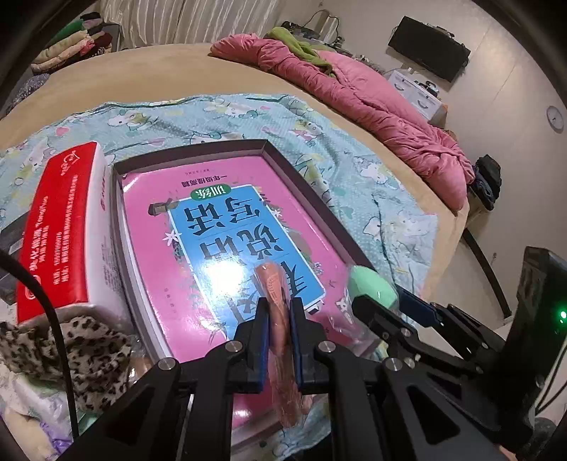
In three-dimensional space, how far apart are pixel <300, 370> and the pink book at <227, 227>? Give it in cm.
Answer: Straight-line distance, pixel <300, 370> to the pink book at <227, 227>: 18.3 centimeters.
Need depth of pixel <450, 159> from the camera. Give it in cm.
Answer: The depth of pixel <450, 159> is 50.1 centimeters.
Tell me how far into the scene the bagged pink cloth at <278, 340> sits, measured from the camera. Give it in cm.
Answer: Looking through the camera, the bagged pink cloth at <278, 340> is about 10.8 centimeters away.
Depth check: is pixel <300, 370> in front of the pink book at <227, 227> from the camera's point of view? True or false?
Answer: true
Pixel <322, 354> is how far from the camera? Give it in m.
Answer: In this image, the depth of pixel <322, 354> is roughly 0.072 meters.
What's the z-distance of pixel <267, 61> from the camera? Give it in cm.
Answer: Pixel <267, 61> is at a depth of 65.2 centimeters.
